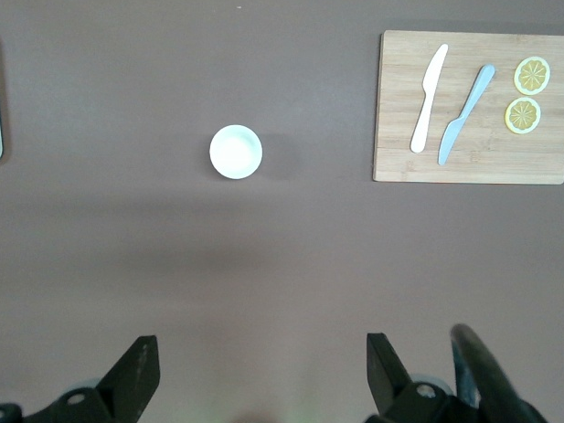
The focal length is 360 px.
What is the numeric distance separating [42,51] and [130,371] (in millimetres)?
624

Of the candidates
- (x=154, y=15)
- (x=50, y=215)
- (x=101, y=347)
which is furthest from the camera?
(x=101, y=347)

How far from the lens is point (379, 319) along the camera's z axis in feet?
2.118

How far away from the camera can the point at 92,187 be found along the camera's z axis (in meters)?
0.595

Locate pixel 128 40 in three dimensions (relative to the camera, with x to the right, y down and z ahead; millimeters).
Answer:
(-242, -270, 556)

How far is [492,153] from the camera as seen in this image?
58.5cm

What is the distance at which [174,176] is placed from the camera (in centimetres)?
59.5

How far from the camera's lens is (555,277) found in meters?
0.638

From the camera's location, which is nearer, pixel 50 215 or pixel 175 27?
pixel 175 27

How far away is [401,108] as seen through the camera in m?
0.568

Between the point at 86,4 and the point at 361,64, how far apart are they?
44.0cm

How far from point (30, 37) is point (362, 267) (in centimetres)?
65.7

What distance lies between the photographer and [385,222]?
61.4 cm

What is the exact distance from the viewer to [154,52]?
559 mm

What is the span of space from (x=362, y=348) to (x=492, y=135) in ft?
1.435

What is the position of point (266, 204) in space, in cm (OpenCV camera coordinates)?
(-2.6, -1.3, 60.6)

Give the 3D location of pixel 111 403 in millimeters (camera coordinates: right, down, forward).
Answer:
(-54, 61, 112)

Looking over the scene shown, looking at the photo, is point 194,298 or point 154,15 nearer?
point 154,15

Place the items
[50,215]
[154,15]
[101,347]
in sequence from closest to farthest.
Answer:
[154,15]
[50,215]
[101,347]

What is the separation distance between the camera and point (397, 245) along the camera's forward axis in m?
0.622

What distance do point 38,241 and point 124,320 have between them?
0.200 m

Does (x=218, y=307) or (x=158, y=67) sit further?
(x=218, y=307)

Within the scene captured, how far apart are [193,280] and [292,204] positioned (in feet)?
0.723
